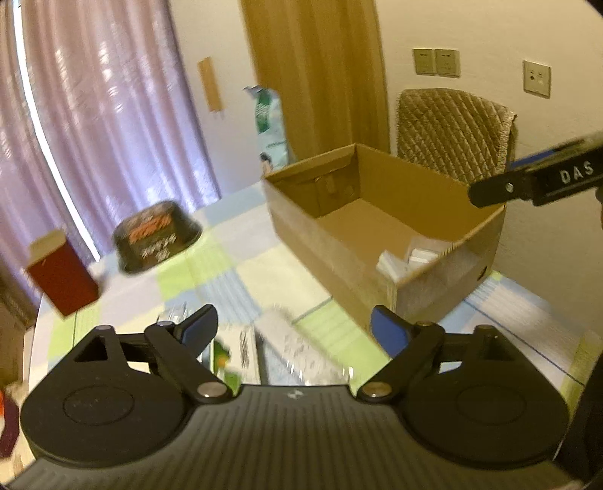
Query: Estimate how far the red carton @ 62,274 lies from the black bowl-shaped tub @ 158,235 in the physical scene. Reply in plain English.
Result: That's roughly 8.8 inches.
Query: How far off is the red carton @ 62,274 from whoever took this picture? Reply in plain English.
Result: 15.8 inches from the camera.
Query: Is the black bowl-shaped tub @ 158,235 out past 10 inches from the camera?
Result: Yes.
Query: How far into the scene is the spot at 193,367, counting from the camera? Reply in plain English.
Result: 2.7 inches.
